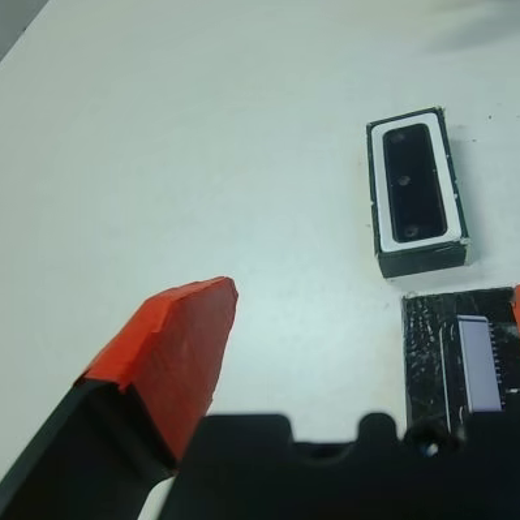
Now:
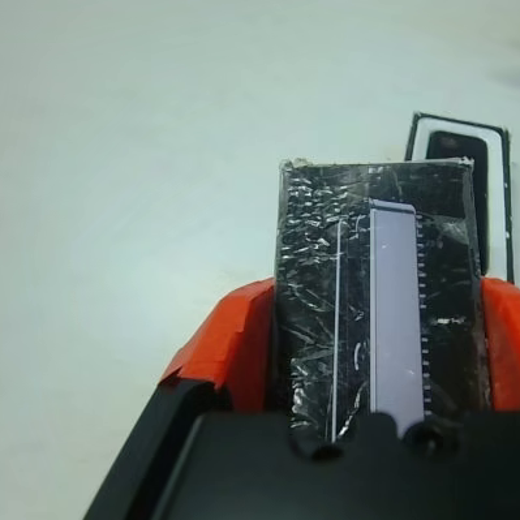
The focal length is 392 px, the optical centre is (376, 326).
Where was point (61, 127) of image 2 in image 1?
[142, 237]
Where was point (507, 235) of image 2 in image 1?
[456, 196]
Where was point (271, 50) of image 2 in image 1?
[251, 112]
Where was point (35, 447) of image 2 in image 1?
hidden
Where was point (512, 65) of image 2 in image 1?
[441, 30]
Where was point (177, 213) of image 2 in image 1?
[236, 267]
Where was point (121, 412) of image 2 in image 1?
[252, 400]
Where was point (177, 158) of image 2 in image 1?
[221, 229]
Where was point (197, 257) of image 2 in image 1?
[259, 292]
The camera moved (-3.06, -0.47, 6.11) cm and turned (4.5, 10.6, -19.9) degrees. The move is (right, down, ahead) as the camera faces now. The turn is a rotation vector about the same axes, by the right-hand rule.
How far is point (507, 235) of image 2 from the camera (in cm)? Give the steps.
Same point in image 1: (456, 196)
Lens distortion: small
Without the rotation = (456, 196) rotated by (-4.5, -10.6, 19.9) degrees = (415, 253)
Disparity in x = 415 - 507 = -92 px
Pixels from centre = 415 - 376 = 39 px
Depth = (focal length * move right - pixels from centre * move ahead) / disparity = (392 * (-3.06) - 39 * 6.11) / (-92) = (-1199.52 - 238.29) / (-92) = -1437.81 / (-92) = 15.6 cm
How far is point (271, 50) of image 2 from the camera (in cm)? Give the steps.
Same point in image 1: (251, 112)
Lens distortion: small
Without the rotation = (251, 112) rotated by (-4.5, -10.6, 19.9) degrees = (254, 97)
Disparity in y = 97 - 50 = 47 px
Pixels from centre = 97 - 326 = -229 px
Depth = (focal length * move down - pixels from centre * move ahead) / disparity = (392 * (-0.47) - (-229) * 6.11) / 47 = (-184.24 - (-1399.19)) / 47 = 1214.95 / 47 = 25.9 cm
